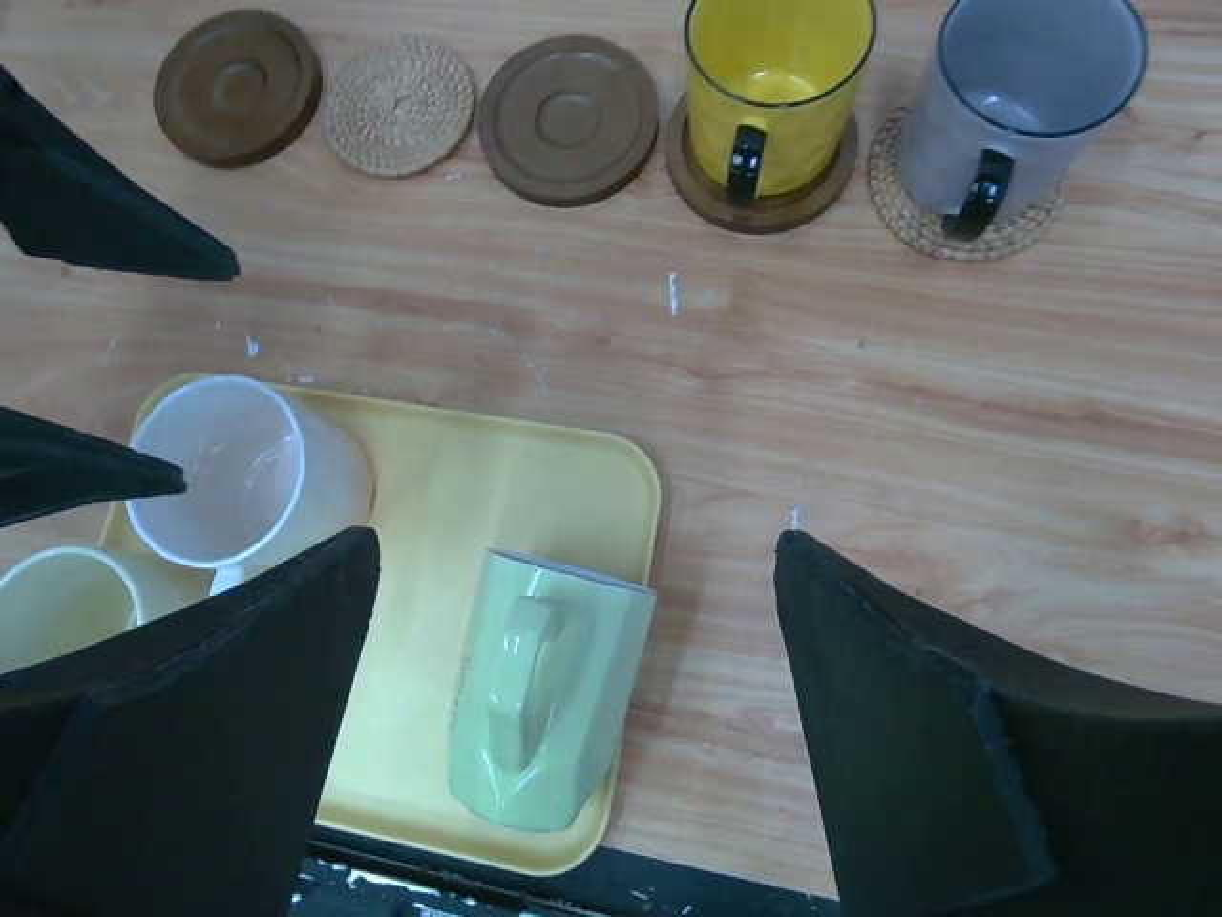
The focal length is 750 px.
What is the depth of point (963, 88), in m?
0.394
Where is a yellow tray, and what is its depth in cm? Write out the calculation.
Position in the image: (468, 482)
Endpoints: (408, 845), (473, 414)
Span in pixels = √((473 − 408)² + (845 − 414)²) = 436 px
Actual span ≈ 22.3 cm
Distance from the camera = focal length × actual span / span in pixels = 750 × 22.3 / 436 = 38.4 cm
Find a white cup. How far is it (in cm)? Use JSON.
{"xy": [69, 600], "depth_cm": 34.9}
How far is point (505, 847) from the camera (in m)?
0.365
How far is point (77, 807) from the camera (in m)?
0.065
